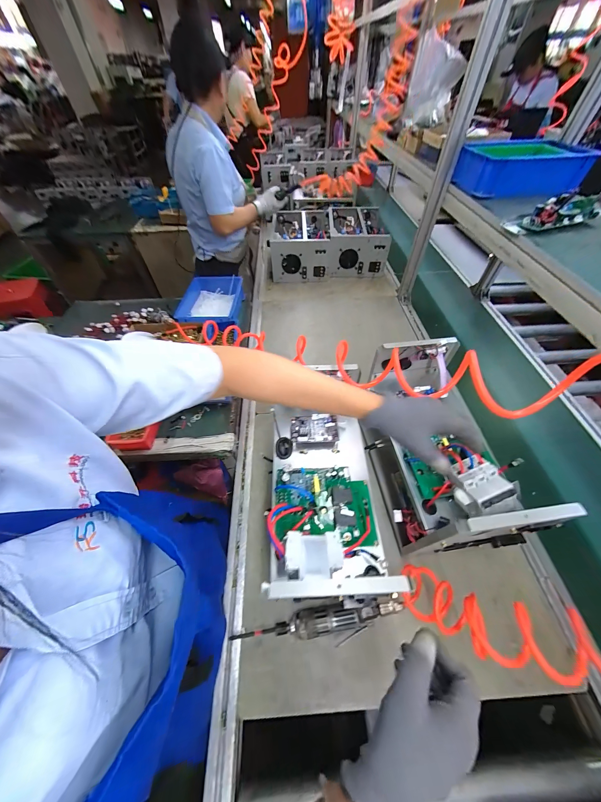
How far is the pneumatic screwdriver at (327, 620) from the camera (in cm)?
48.2
